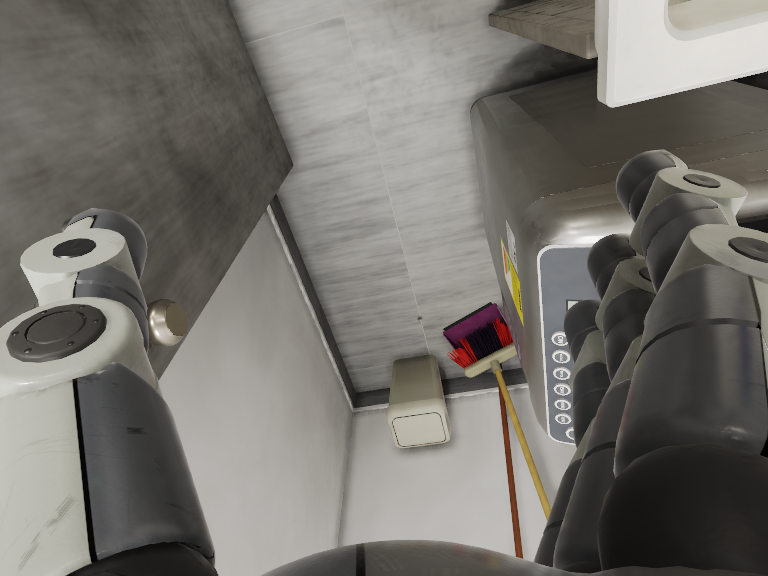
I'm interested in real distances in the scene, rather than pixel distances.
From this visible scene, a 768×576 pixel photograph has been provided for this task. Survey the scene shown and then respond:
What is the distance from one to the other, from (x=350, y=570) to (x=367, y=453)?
1.691 m

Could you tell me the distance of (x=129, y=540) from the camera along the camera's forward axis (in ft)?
0.201

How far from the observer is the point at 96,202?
0.541 meters

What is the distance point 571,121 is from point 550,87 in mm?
307

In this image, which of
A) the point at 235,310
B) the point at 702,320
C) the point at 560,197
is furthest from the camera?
the point at 235,310

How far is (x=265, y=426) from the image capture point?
1051 mm

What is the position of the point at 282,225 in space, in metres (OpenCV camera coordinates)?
(-0.321, -0.198, 1.380)

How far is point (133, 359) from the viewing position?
9.7 cm

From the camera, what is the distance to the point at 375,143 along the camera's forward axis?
128.4 cm

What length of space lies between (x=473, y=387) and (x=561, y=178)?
1238 mm

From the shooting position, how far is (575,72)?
3.819ft

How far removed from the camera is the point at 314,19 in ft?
3.657

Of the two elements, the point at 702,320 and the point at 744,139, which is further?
the point at 744,139

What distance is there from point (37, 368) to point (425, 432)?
1.527 m

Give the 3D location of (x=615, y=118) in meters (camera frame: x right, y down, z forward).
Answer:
(0.417, -0.305, 0.786)

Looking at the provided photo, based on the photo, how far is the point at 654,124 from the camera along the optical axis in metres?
0.719

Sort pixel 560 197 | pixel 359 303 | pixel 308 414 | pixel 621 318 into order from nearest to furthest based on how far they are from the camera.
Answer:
pixel 621 318, pixel 560 197, pixel 308 414, pixel 359 303

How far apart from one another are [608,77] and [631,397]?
43.0cm

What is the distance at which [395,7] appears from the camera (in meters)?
1.095

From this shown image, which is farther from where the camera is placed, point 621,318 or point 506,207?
point 506,207

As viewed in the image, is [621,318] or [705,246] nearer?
[705,246]

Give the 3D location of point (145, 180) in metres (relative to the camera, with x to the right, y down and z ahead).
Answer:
(-0.350, -0.158, 0.640)
